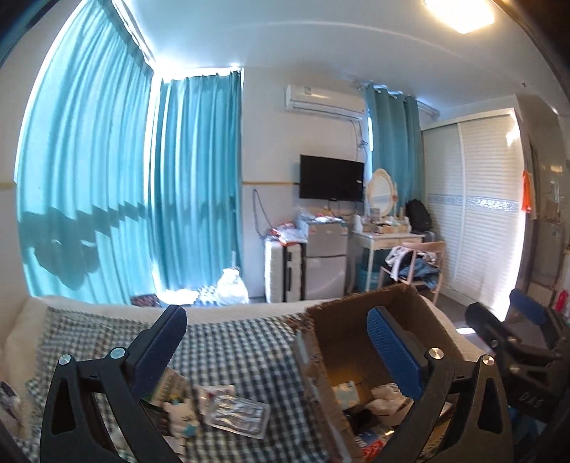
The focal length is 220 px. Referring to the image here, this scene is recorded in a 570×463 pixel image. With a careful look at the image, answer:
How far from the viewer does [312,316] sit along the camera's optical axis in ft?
1.047

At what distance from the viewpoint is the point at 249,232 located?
85.44 inches

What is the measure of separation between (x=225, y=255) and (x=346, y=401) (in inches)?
80.84

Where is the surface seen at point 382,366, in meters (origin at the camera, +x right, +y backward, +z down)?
(0.218, -0.362, 0.248)

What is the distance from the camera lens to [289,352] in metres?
0.408

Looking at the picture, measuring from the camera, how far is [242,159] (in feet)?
6.650

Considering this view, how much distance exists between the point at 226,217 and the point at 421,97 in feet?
9.910

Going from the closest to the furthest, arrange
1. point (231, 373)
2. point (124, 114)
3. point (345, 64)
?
point (231, 373) → point (124, 114) → point (345, 64)

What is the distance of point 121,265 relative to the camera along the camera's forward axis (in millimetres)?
1326

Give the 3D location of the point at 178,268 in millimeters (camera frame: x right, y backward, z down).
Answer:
(-1043, -2186, 253)

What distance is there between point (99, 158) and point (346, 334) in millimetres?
1534

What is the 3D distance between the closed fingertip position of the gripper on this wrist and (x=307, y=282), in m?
1.855

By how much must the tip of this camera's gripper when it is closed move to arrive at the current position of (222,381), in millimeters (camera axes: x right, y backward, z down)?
(-96, -201, 211)

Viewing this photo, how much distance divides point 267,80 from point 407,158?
1874 millimetres

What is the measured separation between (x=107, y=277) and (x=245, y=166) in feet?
5.159

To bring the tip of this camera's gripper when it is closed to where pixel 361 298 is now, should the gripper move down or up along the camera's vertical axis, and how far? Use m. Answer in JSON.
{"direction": "down", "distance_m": 0.052}

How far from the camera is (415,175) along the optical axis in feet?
7.498

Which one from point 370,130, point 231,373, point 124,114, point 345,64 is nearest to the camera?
point 231,373

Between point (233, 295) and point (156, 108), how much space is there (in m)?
2.050

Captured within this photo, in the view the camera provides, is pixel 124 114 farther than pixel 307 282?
No

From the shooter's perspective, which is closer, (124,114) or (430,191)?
(124,114)

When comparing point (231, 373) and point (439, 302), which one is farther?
point (439, 302)

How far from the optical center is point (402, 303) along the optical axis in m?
0.369

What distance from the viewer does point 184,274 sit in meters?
2.210

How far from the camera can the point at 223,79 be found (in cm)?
184.6

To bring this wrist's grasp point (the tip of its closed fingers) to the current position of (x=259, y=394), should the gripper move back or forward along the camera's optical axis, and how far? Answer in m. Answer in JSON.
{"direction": "forward", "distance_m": 0.192}

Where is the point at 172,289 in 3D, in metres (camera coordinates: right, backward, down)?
(-1.130, -2.192, 0.488)
